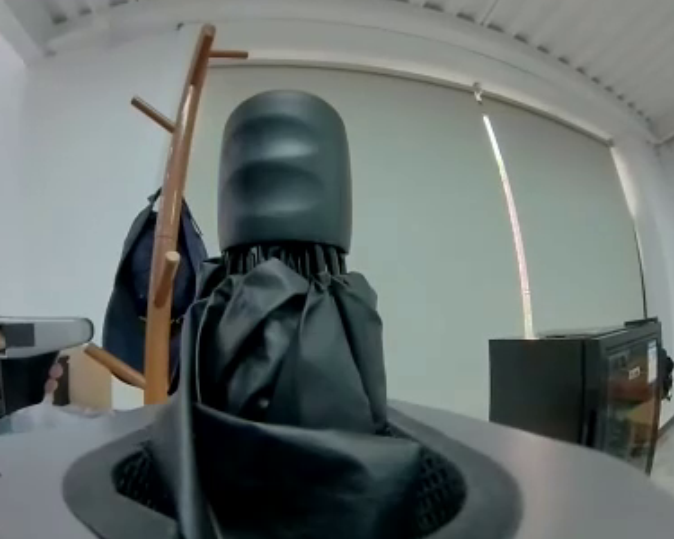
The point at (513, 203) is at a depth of 61.2 inches.
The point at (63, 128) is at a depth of 33.8 inches.
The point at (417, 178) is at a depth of 56.1 inches.
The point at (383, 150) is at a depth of 55.8 inches.
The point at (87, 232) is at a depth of 32.8 inches.
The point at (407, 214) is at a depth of 53.9 inches.
